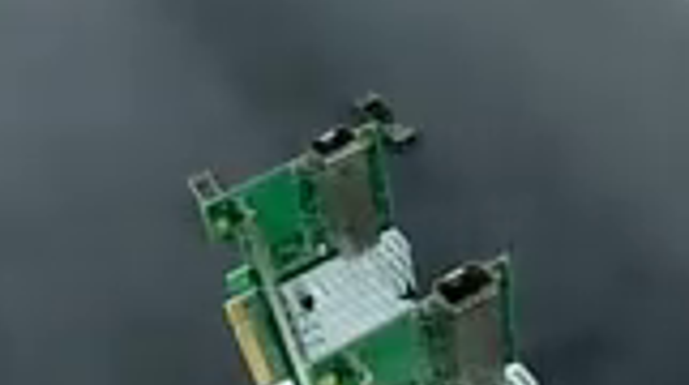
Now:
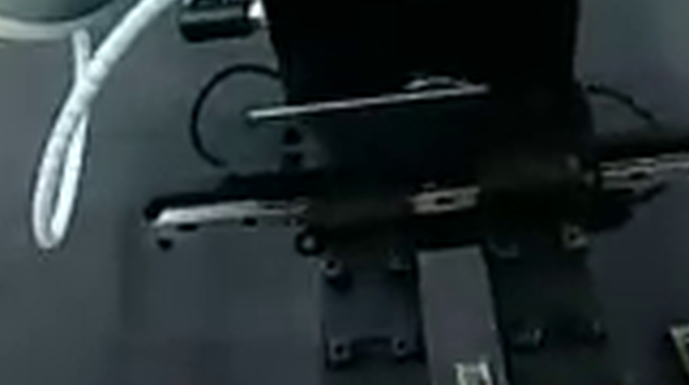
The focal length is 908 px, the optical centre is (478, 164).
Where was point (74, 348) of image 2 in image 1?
out of view
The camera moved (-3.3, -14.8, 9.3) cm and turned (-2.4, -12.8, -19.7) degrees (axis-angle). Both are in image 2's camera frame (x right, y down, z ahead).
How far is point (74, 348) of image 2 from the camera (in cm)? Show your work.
Same point in image 1: out of view, so can't triangulate
Depth ~ 43.3 cm
